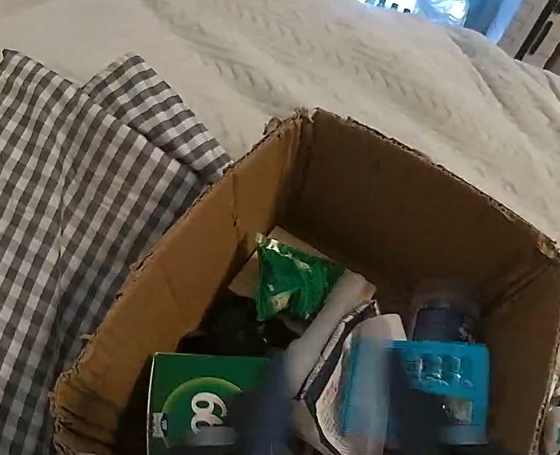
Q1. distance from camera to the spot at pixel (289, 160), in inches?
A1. 11.4 inches.

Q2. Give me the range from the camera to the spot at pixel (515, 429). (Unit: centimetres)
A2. 18.0 centimetres.

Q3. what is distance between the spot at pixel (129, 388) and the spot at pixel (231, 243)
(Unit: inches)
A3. 4.7 inches.

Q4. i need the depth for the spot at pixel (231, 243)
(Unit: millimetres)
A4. 277 millimetres.

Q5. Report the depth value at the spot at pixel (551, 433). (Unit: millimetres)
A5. 288 millimetres.

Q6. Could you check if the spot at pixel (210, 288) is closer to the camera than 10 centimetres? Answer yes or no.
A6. No.

